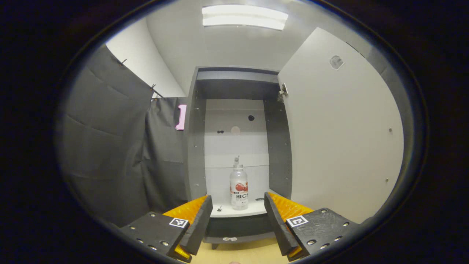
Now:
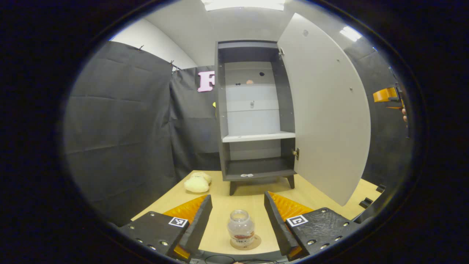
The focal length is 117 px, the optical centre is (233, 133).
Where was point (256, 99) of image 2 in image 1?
[242, 153]
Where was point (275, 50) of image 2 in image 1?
[274, 86]
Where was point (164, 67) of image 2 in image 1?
[143, 92]
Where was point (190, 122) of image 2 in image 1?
[164, 165]
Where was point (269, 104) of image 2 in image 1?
[257, 159]
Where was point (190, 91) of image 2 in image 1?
[167, 127]
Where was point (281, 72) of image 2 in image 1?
[278, 116]
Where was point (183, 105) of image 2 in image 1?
[159, 143]
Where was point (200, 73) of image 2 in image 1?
[180, 106]
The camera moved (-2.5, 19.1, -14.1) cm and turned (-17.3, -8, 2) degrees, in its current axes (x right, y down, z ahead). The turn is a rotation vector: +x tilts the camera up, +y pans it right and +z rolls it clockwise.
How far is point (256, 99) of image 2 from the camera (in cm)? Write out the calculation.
In image 1: (242, 153)
Lens distortion: too large to triangulate
Depth by eye ≈ 77.7 cm
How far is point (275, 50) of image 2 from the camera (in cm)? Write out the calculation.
In image 1: (274, 86)
Lens distortion: too large to triangulate
Depth by eye ≈ 51.3 cm
